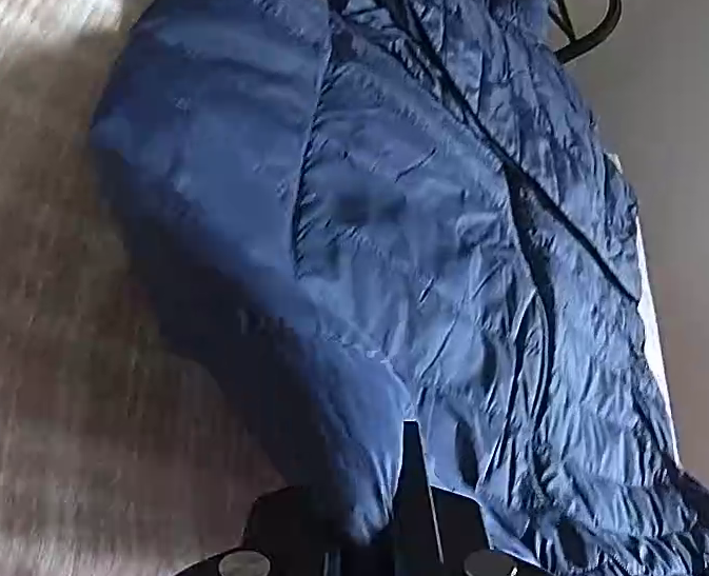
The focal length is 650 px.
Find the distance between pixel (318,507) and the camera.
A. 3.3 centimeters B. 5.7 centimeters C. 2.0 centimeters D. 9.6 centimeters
D. 9.6 centimeters
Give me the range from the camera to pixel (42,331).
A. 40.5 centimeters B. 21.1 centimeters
B. 21.1 centimeters
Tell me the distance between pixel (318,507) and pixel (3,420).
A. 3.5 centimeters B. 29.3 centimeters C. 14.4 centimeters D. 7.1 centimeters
C. 14.4 centimeters
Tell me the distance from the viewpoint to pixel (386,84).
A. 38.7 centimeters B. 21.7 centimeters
A. 38.7 centimeters
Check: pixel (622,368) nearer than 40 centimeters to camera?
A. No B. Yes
A. No
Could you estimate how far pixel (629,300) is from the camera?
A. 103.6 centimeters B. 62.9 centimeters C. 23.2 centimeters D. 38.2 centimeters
B. 62.9 centimeters
